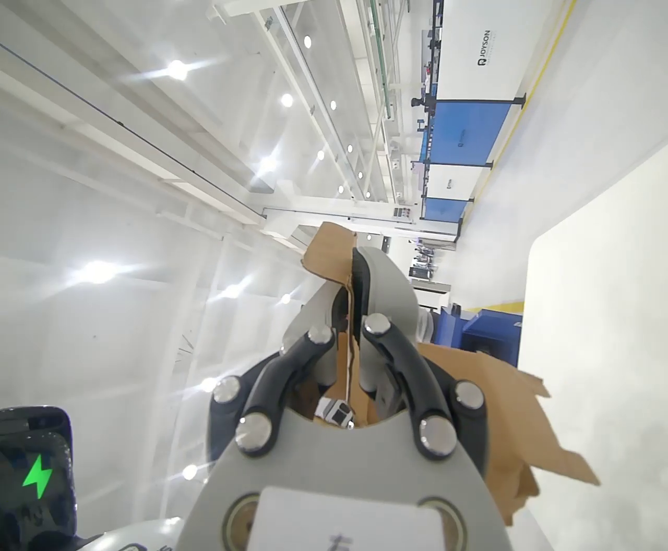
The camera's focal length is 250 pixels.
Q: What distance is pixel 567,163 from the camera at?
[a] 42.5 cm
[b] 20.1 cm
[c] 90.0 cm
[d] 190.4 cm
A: d
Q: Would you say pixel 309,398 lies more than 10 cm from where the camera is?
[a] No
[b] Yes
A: a
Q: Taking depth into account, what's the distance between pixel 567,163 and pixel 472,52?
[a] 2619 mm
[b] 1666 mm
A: b
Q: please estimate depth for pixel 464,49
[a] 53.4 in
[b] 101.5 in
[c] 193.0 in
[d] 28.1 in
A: b
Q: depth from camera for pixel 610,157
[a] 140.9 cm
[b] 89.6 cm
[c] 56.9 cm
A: a
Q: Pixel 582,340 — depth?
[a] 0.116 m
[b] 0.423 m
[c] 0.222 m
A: b
